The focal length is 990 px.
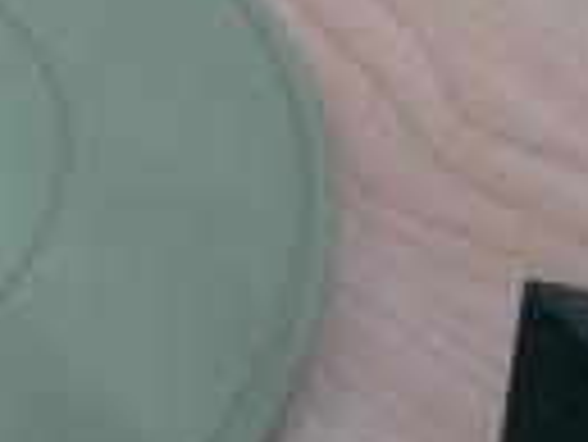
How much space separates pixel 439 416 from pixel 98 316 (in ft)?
0.168

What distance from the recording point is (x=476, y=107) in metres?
0.182

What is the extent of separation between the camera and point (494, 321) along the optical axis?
0.158 metres

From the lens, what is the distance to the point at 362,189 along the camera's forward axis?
0.168m

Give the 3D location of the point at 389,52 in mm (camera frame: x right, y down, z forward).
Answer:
(16, -30, 187)

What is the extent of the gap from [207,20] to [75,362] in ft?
0.219

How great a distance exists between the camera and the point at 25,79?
0.155 metres

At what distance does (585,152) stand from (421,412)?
6.0 cm

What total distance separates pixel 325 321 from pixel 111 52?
56 millimetres

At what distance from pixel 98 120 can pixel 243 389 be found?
0.160 feet

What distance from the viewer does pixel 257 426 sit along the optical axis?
0.136 metres

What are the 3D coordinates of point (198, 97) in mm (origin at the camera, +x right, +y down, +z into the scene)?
(-16, -20, 161)

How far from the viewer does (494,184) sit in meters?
0.173

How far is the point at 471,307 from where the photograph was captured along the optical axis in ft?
0.520

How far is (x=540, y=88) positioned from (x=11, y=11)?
0.307 ft

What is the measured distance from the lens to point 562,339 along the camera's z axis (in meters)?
0.092

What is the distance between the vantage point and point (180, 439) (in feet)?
0.432

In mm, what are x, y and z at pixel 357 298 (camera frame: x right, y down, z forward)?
(9, 12, 156)
